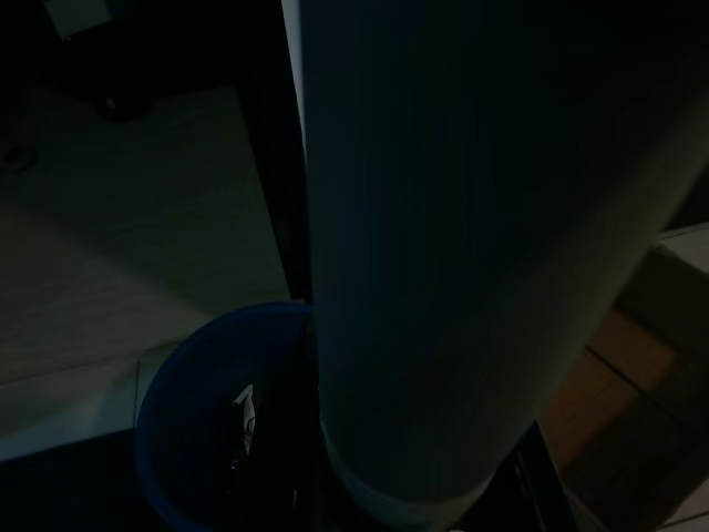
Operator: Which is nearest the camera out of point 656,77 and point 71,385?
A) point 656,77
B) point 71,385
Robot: A
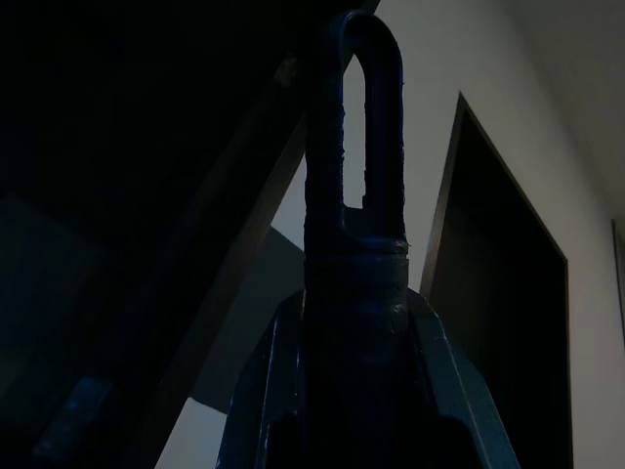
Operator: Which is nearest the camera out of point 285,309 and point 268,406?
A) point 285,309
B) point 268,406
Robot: B
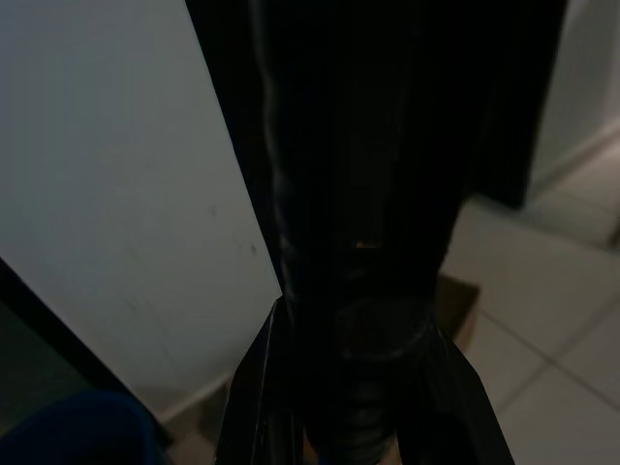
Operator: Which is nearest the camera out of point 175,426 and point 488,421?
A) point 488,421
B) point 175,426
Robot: A
